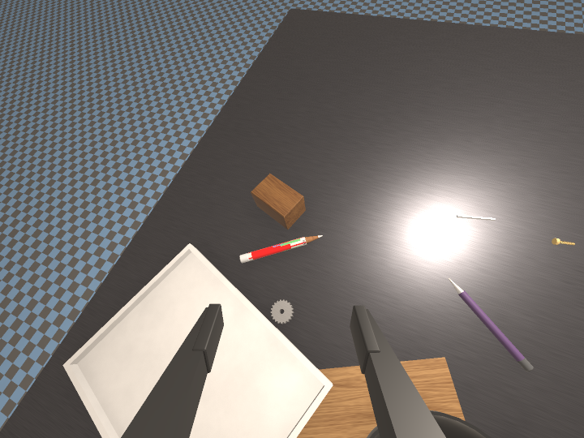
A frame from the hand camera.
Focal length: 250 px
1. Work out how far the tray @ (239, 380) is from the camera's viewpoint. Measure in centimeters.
34.1 centimetres
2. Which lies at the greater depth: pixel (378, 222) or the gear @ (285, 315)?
Pixel (378, 222)
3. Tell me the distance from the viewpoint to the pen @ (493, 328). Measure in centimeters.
32.9 centimetres
